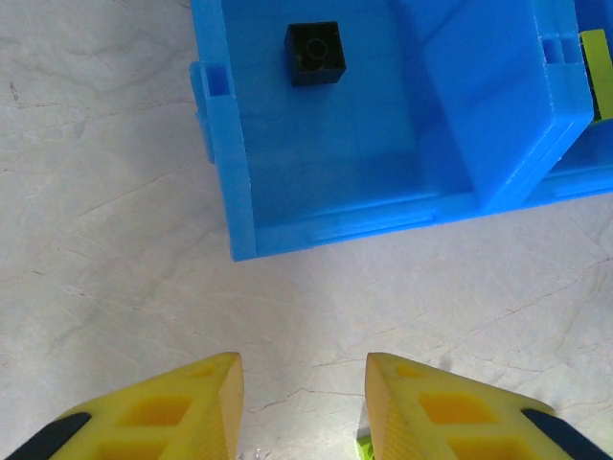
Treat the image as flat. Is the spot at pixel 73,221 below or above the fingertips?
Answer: Above.
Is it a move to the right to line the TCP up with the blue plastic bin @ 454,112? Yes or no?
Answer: Yes.
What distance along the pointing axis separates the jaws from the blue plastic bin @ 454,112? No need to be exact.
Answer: 16 centimeters.
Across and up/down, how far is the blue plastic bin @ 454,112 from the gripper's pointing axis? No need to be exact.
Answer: 9 centimeters to the right and 4 centimeters up.
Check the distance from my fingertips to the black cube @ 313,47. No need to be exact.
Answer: 21 centimeters.
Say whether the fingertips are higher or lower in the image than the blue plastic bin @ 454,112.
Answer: Lower.
